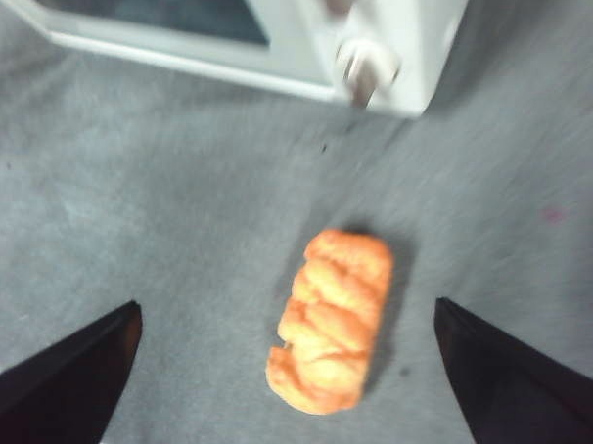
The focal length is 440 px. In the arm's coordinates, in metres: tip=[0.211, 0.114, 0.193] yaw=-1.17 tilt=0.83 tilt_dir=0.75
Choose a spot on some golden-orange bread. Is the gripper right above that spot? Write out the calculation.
Golden-orange bread: pixel (329, 326)
Where the gripper would land: (386, 359)
Gap right in the image ≈ -0.024 m
Gap up in the image ≈ 0.016 m
Image right, in the arm's axes = (cos(yaw), sin(yaw)) = (cos(-1.17), sin(-1.17)) = (0.390, -0.921)
Image up, in the arm's axes = (-sin(yaw), cos(yaw)) = (0.921, 0.390)
Move = gap right × image right + gap up × image up = -0.024 × (0.390, -0.921) + 0.016 × (0.921, 0.390) = (0.005, 0.028) m
New position = tip + move = (0.211, 0.114) + (0.005, 0.028) = (0.216, 0.142) m
Distance to move = √(0.005² + 0.028²) = 0.028 m
Lined up (within 0.02 m)? 0.028 ≥ 0.02, so no
